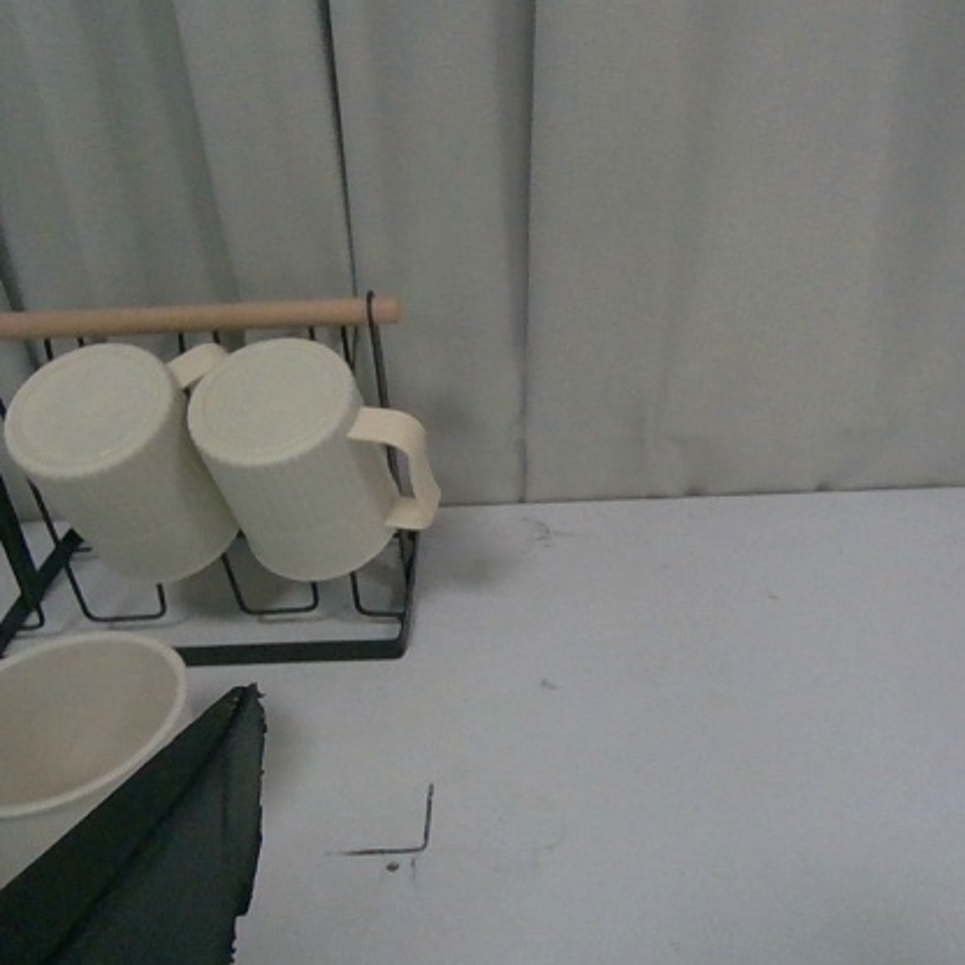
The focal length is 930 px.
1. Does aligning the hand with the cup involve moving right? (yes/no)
No
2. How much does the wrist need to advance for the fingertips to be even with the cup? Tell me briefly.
19.5 centimetres from the fingertips.
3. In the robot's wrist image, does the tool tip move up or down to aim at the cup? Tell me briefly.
Should be down.
